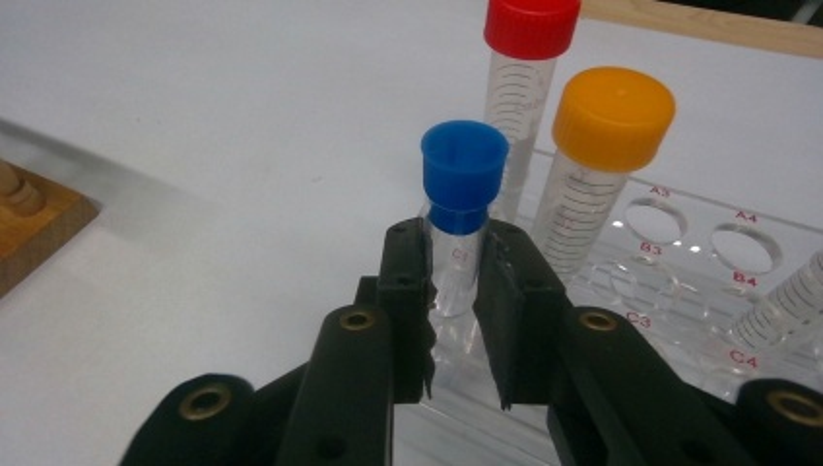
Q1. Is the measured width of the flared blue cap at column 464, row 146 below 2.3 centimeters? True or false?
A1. True.

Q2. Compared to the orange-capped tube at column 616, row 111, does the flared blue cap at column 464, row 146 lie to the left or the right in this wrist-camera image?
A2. Left.

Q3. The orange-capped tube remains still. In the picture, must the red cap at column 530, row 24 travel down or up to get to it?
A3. Down.

